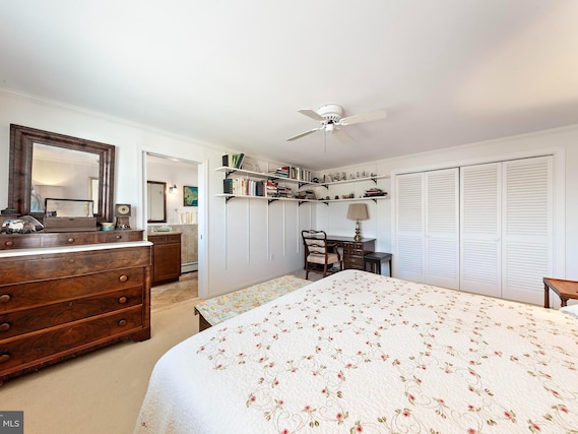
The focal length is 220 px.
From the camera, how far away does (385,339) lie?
1185 mm

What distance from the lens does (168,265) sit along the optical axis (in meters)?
3.98

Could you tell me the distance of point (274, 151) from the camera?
3.75 meters

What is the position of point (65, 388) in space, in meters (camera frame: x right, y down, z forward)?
(-1.66, 1.27, 1.57)

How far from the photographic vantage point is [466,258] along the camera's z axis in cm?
365

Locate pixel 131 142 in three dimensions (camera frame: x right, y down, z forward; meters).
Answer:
(-1.88, -0.88, 2.56)

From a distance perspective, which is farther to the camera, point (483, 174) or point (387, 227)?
point (387, 227)

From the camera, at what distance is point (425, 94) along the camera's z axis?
2.02m

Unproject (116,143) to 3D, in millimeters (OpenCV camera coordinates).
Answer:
(-1975, -833, 2443)

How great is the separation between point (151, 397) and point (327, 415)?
779 mm

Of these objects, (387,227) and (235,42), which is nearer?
(235,42)

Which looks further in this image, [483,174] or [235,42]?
[483,174]

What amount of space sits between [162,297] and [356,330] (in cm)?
321

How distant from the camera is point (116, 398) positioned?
4.99 feet

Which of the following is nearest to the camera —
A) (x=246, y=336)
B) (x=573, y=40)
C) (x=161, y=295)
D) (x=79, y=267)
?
(x=246, y=336)

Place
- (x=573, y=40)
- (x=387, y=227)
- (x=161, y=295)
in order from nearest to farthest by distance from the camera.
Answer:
1. (x=573, y=40)
2. (x=161, y=295)
3. (x=387, y=227)

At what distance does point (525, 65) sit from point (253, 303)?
2.77 metres

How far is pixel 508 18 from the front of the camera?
4.19 feet

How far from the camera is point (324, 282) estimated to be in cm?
216

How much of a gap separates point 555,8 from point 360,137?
192 centimetres

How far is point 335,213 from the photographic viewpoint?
514cm

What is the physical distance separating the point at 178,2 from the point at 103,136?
1.94m

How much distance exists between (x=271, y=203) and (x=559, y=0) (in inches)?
147
